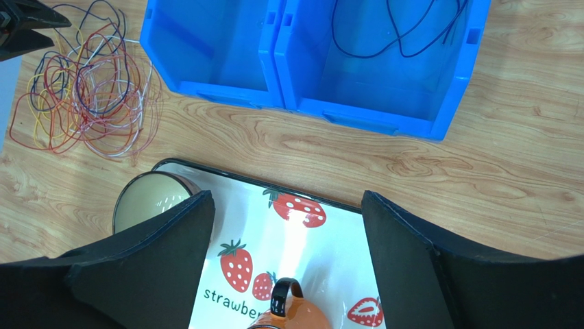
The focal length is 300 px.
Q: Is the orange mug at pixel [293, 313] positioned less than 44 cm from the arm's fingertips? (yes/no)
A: yes
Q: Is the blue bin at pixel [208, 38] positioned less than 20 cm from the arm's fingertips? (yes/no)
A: no
